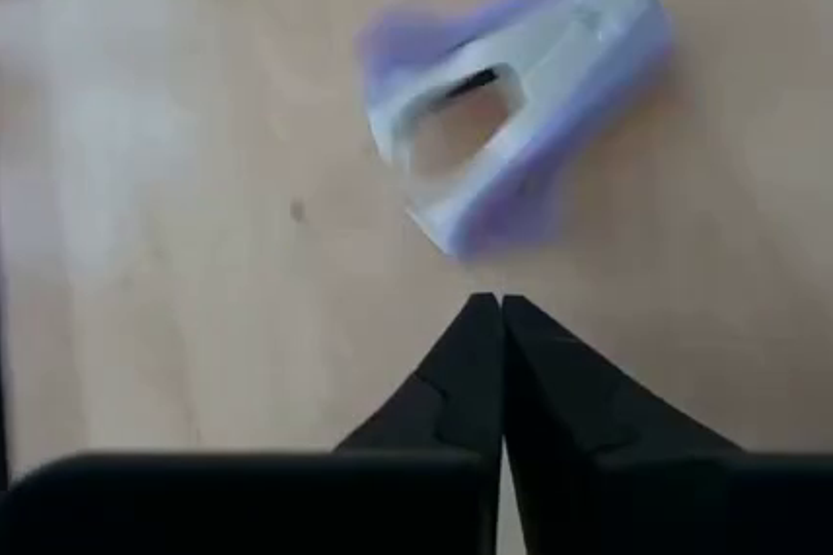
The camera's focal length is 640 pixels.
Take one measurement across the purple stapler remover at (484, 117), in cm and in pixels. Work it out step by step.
Actual size ≈ 6.3 cm
Opposite edges: (382, 153), (669, 54)
Size in the image = √((669 - 382)² + (153 - 54)²) = 304 px
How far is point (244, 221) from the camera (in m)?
0.17
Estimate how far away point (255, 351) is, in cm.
15.5
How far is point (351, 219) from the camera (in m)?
0.15
